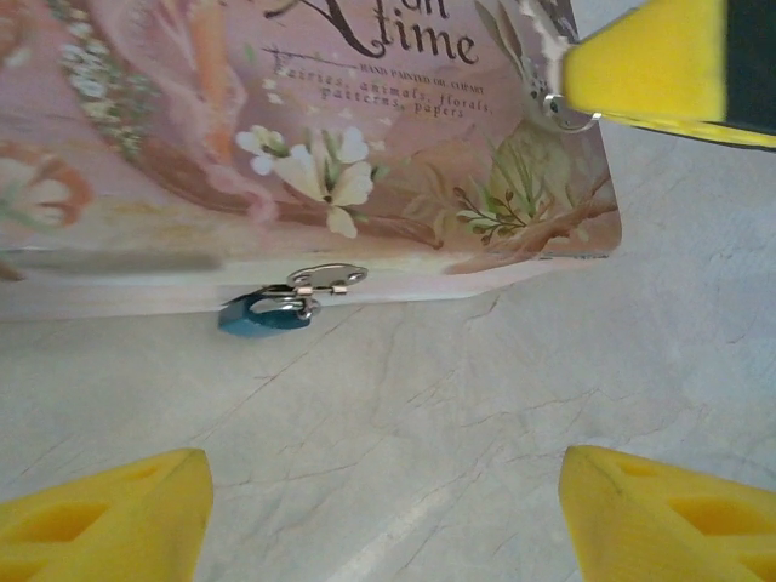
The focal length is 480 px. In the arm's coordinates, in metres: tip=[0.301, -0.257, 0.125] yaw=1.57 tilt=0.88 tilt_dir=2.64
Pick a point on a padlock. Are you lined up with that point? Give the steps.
Padlock: pixel (258, 313)
Where the gripper would land if lowered straight down: (247, 454)
Offset right in the picture ≈ -0.012 m, after correcting for the viewing angle (in raw pixels, the point is right of the landing spot)
Offset up in the picture ≈ 0.042 m
Picture right, in the arm's axes = (cos(yaw), sin(yaw)) = (cos(1.57), sin(1.57)) = (0.001, 1.000)
Picture up, in the arm's axes = (-sin(yaw), cos(yaw)) = (-1.000, 0.001)
Move = offset right × picture right + offset up × picture up = -0.012 × (0.001, 1.000) + 0.042 × (-1.000, 0.001) = (-0.042, -0.012) m
New position = tip + move = (0.301, -0.257) + (-0.042, -0.012) = (0.259, -0.269) m
Length of the move = √((-0.042)² + (-0.012)²) = 0.044 m
Lined up (within 0.02 m)? 0.044 ≥ 0.02, so no
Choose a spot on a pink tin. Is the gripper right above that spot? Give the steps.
Pink tin: pixel (365, 121)
Where the gripper would land if lowered straight down: (247, 454)
Offset right in the picture ≈ 0.005 m
Offset up in the picture ≈ 0.091 m
Picture right, in the arm's axes = (cos(yaw), sin(yaw)) = (cos(1.57), sin(1.57)) = (0.001, 1.000)
Picture up, in the arm's axes = (-sin(yaw), cos(yaw)) = (-1.000, 0.001)
Move = offset right × picture right + offset up × picture up = 0.005 × (0.001, 1.000) + 0.091 × (-1.000, 0.001) = (-0.091, 0.005) m
New position = tip + move = (0.301, -0.257) + (-0.091, 0.005) = (0.210, -0.252) m
Length of the move = √((-0.091)² + 0.005²) = 0.091 m
Lined up (within 0.02 m)? 0.091 ≥ 0.02, so no
